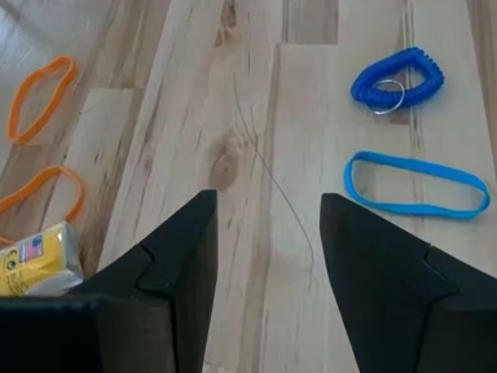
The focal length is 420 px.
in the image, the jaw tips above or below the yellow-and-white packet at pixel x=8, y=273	above
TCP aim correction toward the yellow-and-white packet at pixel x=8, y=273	13.0cm to the left, then 8.8cm down
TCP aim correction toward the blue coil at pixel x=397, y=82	9.7cm to the right, then 0.1cm up
